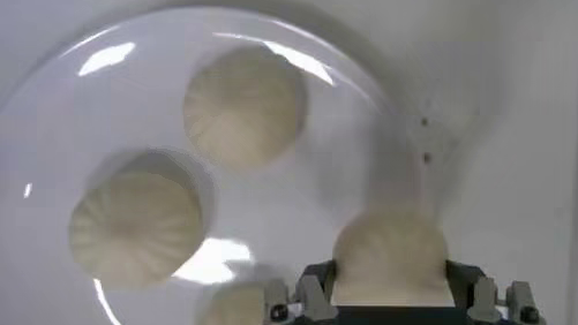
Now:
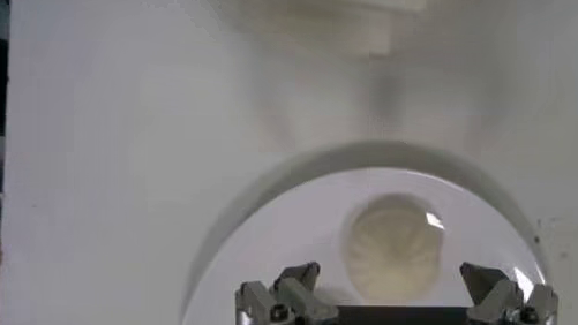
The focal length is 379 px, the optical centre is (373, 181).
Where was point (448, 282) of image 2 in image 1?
[298, 168]
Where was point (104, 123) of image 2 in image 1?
out of view
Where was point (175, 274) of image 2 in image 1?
out of view
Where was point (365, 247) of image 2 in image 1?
[211, 119]
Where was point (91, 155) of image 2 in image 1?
out of view
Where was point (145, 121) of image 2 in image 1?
out of view
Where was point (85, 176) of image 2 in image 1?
out of view
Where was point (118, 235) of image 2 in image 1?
out of view
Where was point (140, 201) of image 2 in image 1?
out of view
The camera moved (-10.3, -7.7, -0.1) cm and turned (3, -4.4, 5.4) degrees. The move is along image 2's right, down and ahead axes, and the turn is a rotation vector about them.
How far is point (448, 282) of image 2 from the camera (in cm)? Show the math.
Match in image 1: (298, 168)
Lens distortion: small
With the camera's turn undone = (298, 168) rotated by (-3, 4.4, -5.4) degrees = (328, 194)
Disparity in x = 328 − 448 = -120 px
Pixels from centre = 328 − 373 = -45 px
Depth = (focal length × move right − pixels from centre × move ahead) / disparity = (379 × (-10.3) − (-45) × (-0.1)) / (-120) = (-3903.7 − 4.5) / (-120) = -3908.2 / (-120) = 32.6 cm
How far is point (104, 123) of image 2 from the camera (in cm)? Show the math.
Match in image 1: out of view, so can't triangulate
Depth by eye ≈ 30.0 cm
